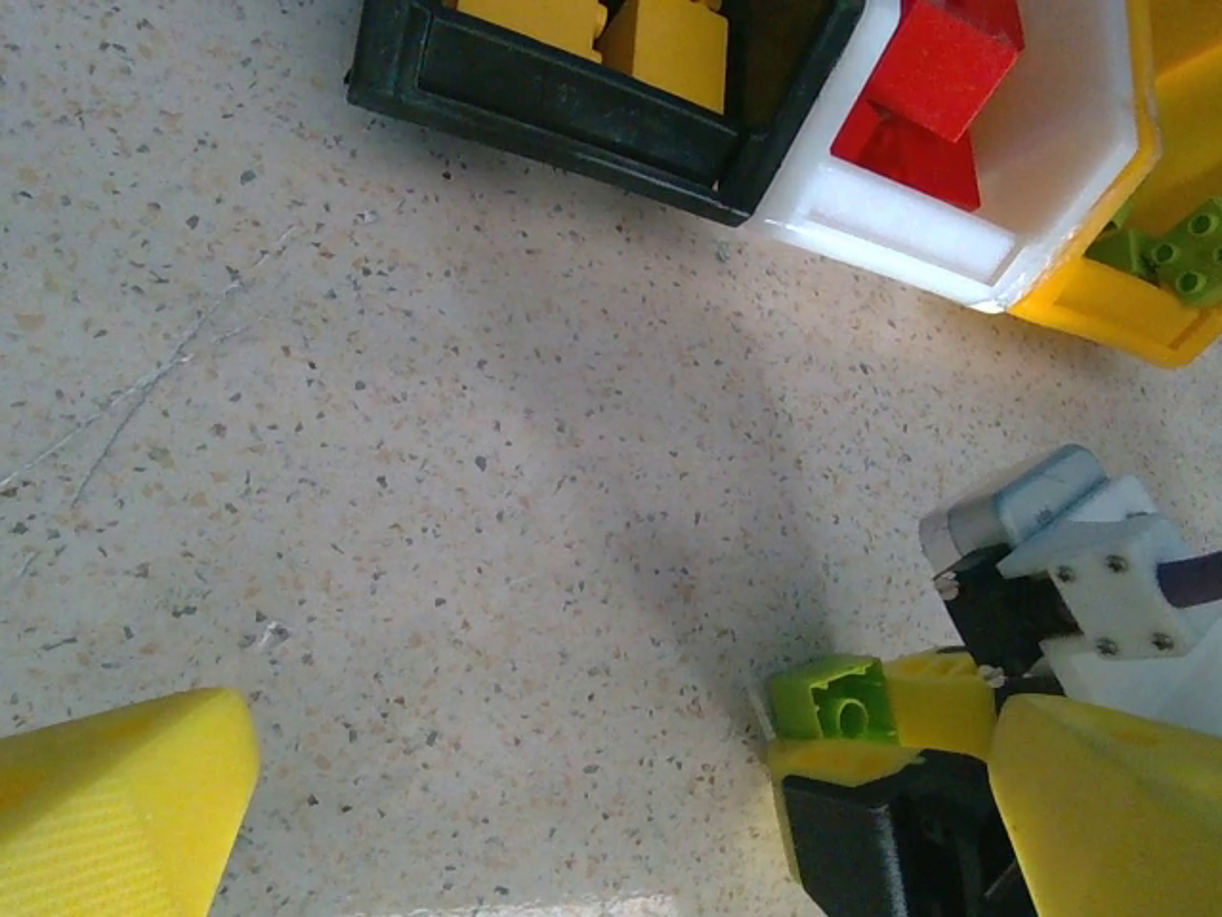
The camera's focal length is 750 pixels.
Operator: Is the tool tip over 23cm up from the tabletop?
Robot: No
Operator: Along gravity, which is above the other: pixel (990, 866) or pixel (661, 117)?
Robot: pixel (990, 866)
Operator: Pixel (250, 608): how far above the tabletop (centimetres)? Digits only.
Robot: 0.0
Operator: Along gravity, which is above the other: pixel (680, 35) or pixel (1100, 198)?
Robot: pixel (1100, 198)
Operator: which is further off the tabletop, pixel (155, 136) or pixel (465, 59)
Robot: pixel (465, 59)
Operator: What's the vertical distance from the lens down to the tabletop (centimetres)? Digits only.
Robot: 20.3
